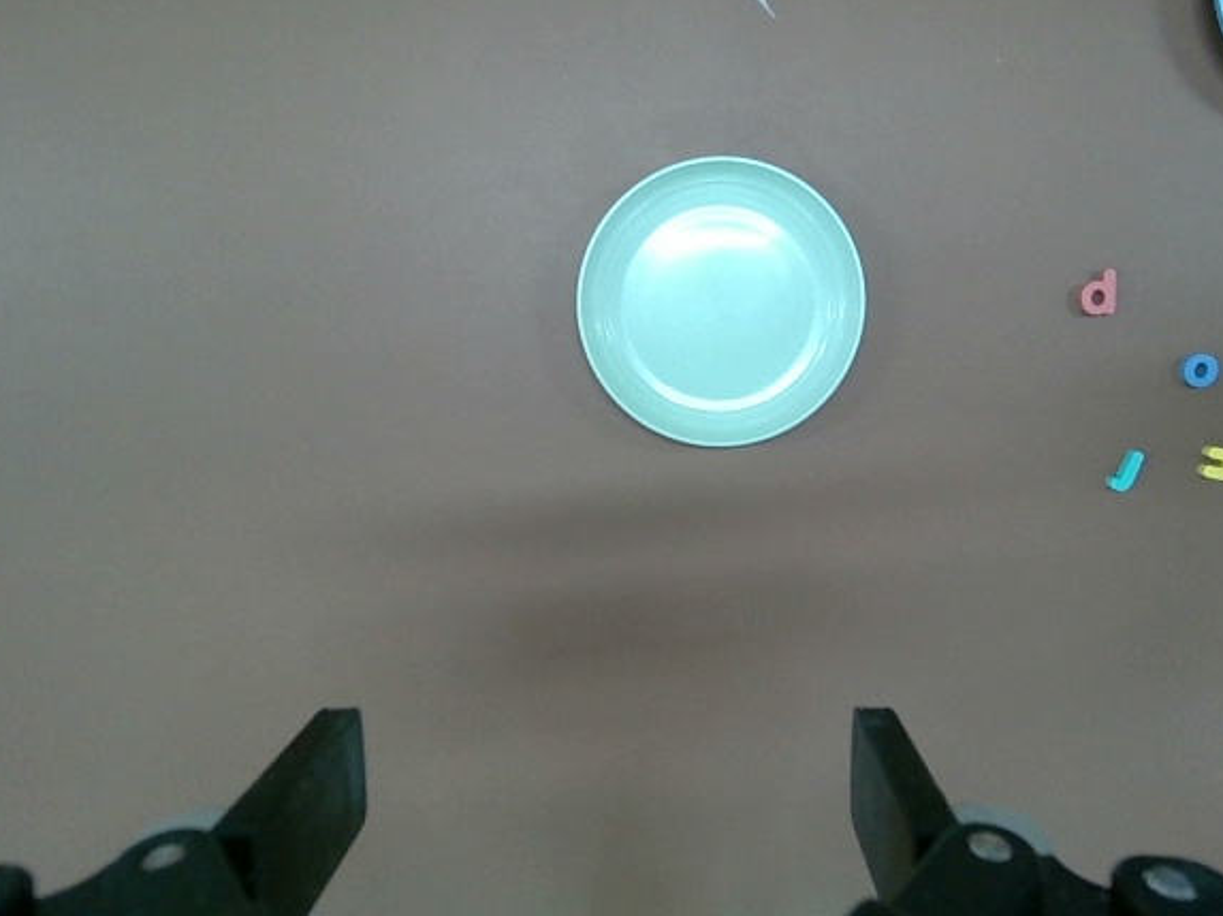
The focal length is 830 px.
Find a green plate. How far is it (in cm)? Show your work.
Location: (724, 274)
Endpoints: (577, 302), (863, 302)
Span in the image = 863 − 577 = 286 px
Real span ≈ 19.7 cm
Distance from the camera = focal length × real span ÷ span in the image = 830 × 19.7 ÷ 286 = 57.2 cm
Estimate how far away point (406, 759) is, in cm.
62.7
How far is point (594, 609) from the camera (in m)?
0.616
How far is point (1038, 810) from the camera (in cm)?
64.4
